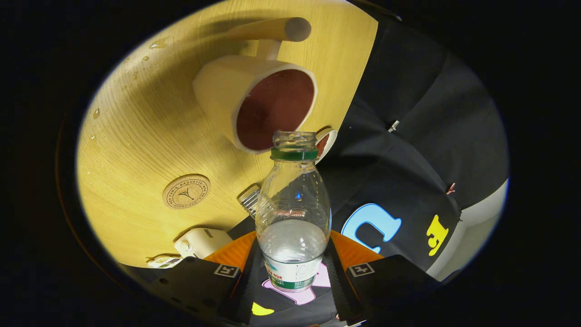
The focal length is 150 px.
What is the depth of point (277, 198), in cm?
9.8
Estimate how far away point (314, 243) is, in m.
0.096
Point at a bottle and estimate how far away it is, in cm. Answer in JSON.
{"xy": [293, 211], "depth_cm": 9.6}
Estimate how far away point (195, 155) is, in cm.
20.1
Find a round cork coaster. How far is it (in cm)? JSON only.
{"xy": [188, 187], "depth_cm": 23.0}
